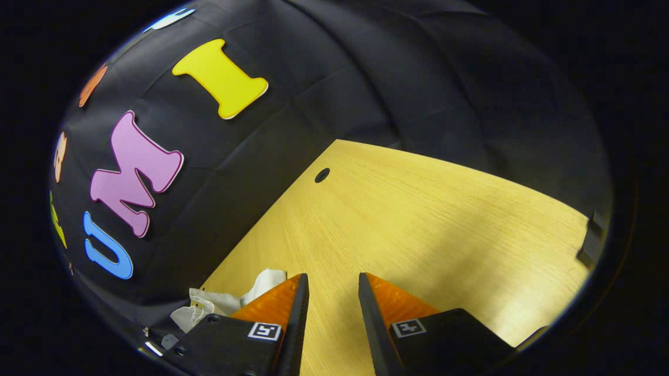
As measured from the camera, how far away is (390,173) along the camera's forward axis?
34.4cm

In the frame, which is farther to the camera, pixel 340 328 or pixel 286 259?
pixel 286 259

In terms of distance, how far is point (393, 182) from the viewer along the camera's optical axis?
0.322 meters

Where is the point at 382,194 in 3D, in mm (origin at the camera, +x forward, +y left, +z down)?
(320, -84, 12)

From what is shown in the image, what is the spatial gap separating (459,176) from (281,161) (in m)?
0.521

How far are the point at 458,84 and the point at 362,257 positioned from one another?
61.3 centimetres

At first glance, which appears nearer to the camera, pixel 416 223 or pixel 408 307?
pixel 408 307

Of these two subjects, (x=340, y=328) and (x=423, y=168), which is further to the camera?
(x=423, y=168)

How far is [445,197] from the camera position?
0.226 m

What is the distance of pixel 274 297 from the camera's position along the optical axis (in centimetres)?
9.8

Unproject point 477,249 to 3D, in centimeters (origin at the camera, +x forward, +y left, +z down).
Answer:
(14.9, -15.7, 7.3)

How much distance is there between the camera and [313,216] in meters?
0.415

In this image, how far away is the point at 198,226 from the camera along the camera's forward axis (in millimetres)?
492

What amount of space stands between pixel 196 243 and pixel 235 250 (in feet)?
0.491

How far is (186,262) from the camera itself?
1.611 feet

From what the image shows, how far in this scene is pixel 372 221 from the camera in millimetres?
289

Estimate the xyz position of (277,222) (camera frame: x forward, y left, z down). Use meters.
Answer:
(0.510, 0.162, 0.110)

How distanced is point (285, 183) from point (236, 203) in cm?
18.8

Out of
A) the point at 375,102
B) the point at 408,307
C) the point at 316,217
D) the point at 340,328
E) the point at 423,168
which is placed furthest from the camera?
the point at 375,102

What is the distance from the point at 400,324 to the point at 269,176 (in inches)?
23.56

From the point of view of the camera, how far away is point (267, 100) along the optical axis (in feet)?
1.629

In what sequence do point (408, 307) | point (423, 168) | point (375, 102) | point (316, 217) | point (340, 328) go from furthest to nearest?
point (375, 102)
point (316, 217)
point (423, 168)
point (340, 328)
point (408, 307)

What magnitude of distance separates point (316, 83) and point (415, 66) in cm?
33.8
